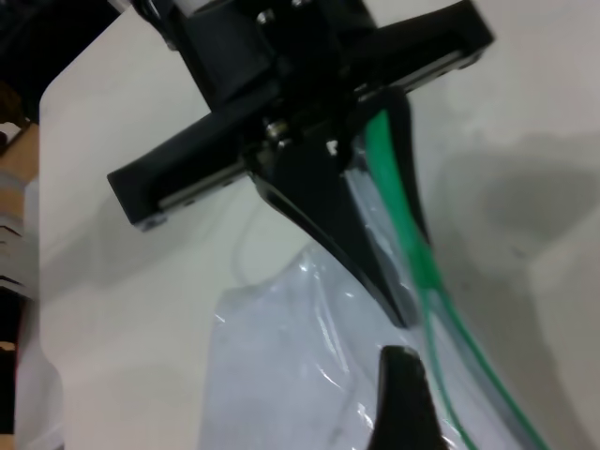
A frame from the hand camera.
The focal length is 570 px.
Q1. Taking 10 centimetres as the threshold, is the spot at pixel (586, 303) beyond it from the camera? Yes or no?
A1. Yes.

Q2. Work out how far the spot at pixel (13, 428) is from the camera's viewpoint. Write numbers in words.
A2. One hundred three centimetres.

Q3. I want to know how far the spot at pixel (185, 335) is from the camera. Write numbers in words.
A3. Thirty-seven centimetres.

Q4. Report the point-to-point distance between the spot at pixel (165, 162) and the spot at pixel (586, 303). Write numbers in words.
A4. Eighteen centimetres.

Q5. Tell me how far into the scene the spot at pixel (47, 333) sits, measured from the camera. Write numbers in words.
A5. Forty-seven centimetres.

Q6. What's the depth of the spot at pixel (165, 162) in this frame? Write numbers in words.
A6. Seventeen centimetres.

Q7. What depth does the camera see the spot at pixel (597, 275) at? Write numbers in words.
A7. Twenty-four centimetres.

Q8. Has the spot at pixel (128, 22) got more than 41 centimetres of space between it and the camera? Yes or no?
A8. Yes.

